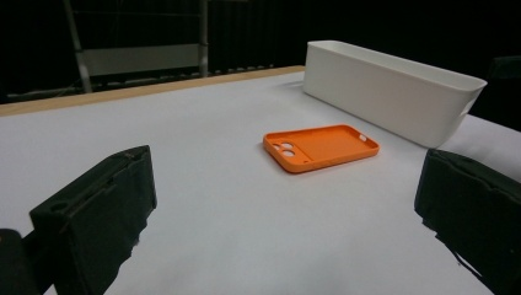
Along whichever side is longest, how long is the white tray?
1: 26cm 2: 179cm 3: 49cm 4: 94cm
1
Give the depth of the orange phone case relative to the camera.
1: 62cm 2: 35cm 3: 110cm 4: 197cm
2
what is distance of the white tray to the camera
1: 38cm 2: 57cm 3: 87cm 4: 25cm
1
Checking: how far is the orange phone case at (306, 150) from the white tray at (414, 97)?
1: 18cm 2: 12cm
1
